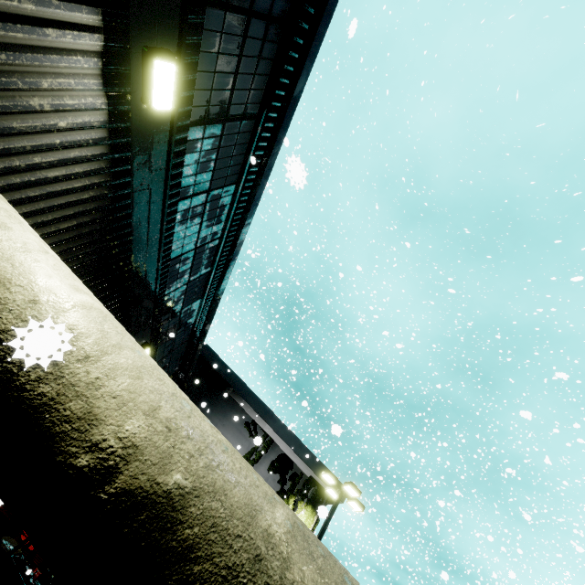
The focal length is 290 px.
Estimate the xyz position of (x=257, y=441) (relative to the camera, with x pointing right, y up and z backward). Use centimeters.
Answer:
(-67, -284, -559)

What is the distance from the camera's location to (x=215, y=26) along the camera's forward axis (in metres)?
3.09

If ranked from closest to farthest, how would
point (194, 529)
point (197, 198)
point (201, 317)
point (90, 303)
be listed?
1. point (194, 529)
2. point (90, 303)
3. point (197, 198)
4. point (201, 317)

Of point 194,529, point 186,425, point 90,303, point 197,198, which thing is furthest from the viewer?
point 197,198

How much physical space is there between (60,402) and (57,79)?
2.44 m

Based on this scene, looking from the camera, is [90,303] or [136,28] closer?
[90,303]

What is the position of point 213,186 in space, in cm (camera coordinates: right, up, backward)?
(-136, 183, -503)

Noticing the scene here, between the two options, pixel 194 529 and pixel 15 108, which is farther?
pixel 15 108

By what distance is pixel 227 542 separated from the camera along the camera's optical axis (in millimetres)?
1541

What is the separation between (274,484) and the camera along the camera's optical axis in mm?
15742

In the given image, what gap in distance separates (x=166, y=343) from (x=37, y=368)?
25.0 feet

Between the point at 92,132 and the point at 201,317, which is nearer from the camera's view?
the point at 92,132

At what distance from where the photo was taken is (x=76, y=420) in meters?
1.58

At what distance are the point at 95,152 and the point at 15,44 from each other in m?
0.98

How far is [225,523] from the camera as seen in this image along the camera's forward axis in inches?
62.6

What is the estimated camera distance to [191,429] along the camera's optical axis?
186 centimetres

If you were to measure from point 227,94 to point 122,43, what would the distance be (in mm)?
1595

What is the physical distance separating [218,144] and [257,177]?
1.26 meters

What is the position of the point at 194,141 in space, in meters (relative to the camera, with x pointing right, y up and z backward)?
(-1.34, 2.06, -3.99)

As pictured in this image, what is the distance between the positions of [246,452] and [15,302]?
16.8 m

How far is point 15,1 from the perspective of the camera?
1.85m

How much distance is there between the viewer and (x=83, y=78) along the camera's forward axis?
241 centimetres

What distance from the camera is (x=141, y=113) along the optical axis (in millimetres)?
2998
